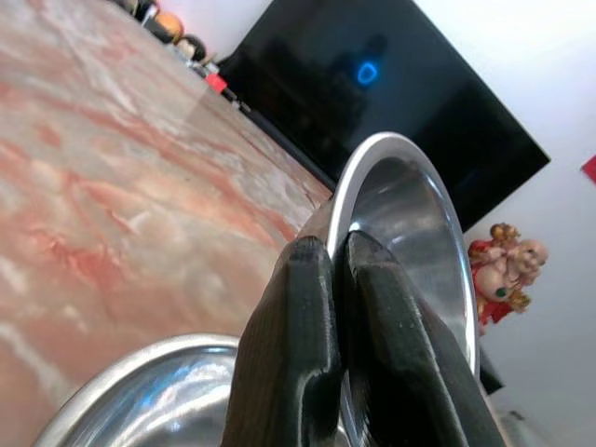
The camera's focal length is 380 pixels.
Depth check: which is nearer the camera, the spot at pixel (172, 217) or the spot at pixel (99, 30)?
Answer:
the spot at pixel (172, 217)
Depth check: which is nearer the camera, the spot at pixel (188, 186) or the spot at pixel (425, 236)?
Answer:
the spot at pixel (425, 236)
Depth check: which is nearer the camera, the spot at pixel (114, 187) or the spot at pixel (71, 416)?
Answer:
the spot at pixel (71, 416)
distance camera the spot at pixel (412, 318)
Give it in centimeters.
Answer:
6.3 cm
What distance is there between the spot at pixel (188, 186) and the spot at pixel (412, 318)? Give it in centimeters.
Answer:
34.2 cm
